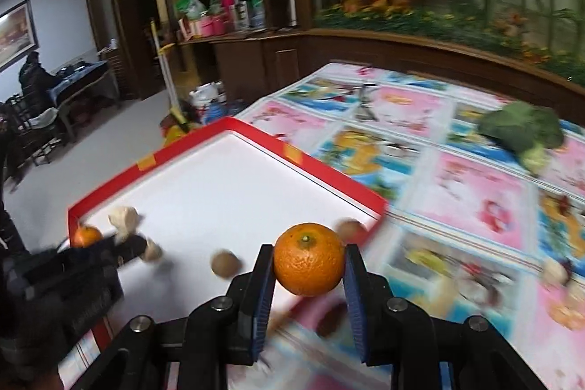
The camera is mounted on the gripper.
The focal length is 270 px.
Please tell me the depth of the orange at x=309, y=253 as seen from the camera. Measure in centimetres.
About 9.9 cm from the camera.

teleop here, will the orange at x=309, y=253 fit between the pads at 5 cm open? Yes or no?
Yes.

